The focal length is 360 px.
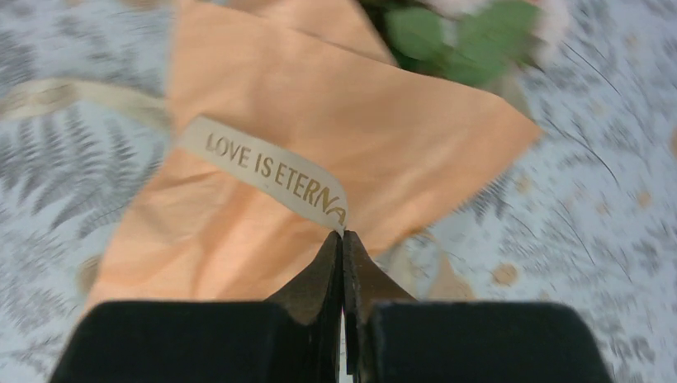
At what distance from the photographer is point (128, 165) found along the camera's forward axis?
11.44 inches

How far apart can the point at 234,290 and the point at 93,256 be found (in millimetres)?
136

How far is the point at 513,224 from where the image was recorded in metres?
0.31

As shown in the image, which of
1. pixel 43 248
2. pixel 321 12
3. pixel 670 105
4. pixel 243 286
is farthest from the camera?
pixel 670 105

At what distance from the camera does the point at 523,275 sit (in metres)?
0.31

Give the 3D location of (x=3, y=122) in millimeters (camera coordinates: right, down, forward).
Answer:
(-264, -54, 285)

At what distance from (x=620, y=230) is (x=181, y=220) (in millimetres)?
368

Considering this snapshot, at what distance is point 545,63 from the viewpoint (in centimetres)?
30.8

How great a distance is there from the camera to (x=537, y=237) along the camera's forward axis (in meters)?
0.31

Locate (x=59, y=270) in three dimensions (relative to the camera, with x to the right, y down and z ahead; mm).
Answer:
(-226, 64, 289)

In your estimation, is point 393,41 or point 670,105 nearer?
point 393,41

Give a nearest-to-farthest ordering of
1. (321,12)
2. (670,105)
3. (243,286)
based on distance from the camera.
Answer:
(321,12), (243,286), (670,105)

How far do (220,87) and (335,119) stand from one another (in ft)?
0.25

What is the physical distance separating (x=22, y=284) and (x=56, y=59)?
0.598 ft

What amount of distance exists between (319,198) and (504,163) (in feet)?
0.54

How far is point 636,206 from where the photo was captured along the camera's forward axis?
316 millimetres

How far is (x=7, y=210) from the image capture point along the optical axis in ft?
0.94

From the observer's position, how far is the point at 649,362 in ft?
1.05

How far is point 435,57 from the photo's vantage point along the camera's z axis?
24.8 cm

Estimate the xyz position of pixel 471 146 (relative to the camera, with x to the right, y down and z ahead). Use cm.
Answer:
(8.4, -2.8, 22.4)

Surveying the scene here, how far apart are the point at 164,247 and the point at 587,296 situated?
353 mm

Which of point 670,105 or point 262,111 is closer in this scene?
point 262,111

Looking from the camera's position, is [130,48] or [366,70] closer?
[366,70]
